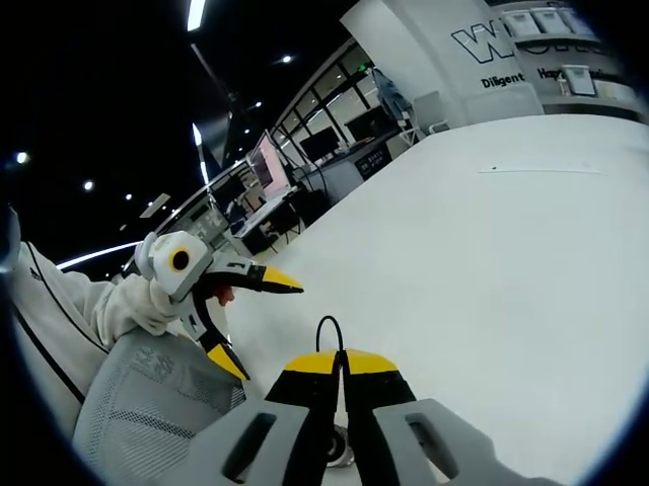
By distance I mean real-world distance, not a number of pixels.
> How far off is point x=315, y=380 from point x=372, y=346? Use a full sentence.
Between point x=372, y=346 and point x=315, y=380, the distance is 5.8 inches.
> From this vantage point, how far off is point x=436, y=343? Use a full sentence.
Point x=436, y=343 lies at roughly 6.5 inches from the camera.
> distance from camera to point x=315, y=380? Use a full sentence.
Relative to the camera, point x=315, y=380 sits at a depth of 2.9 inches.
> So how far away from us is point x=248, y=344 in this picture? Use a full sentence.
From the lens, point x=248, y=344 is about 12.6 inches away.
